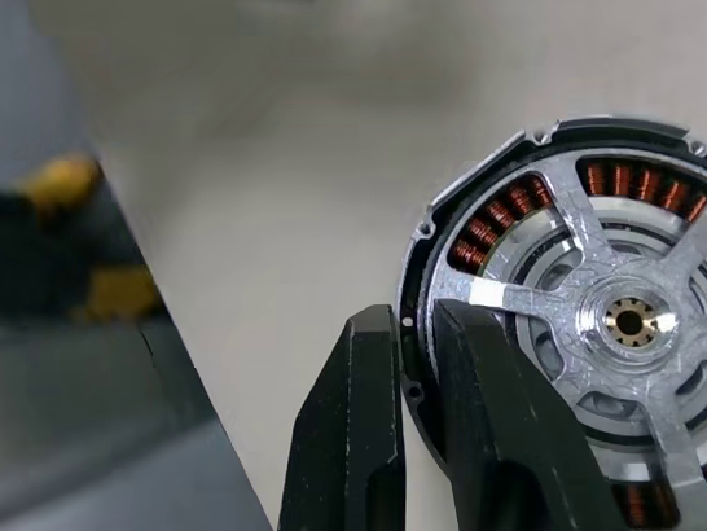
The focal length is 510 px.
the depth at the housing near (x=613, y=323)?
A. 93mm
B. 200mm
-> A. 93mm
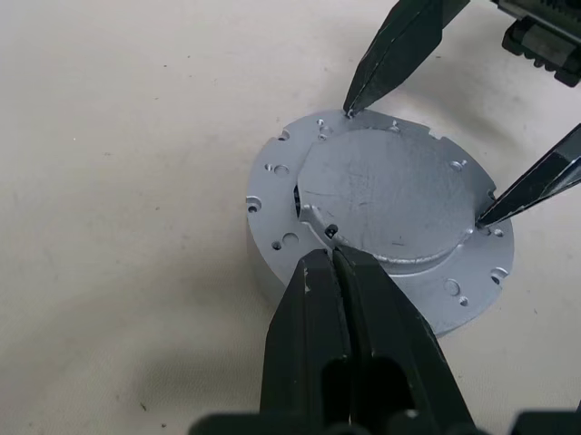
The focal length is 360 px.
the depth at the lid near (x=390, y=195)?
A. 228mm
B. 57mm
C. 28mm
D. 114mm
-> D. 114mm
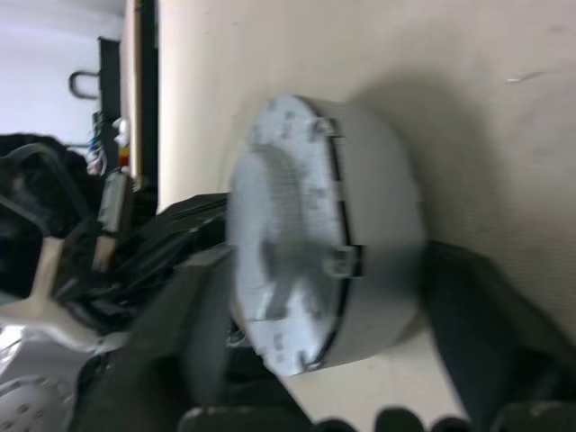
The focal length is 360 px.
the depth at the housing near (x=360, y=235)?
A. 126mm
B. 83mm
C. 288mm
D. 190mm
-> B. 83mm
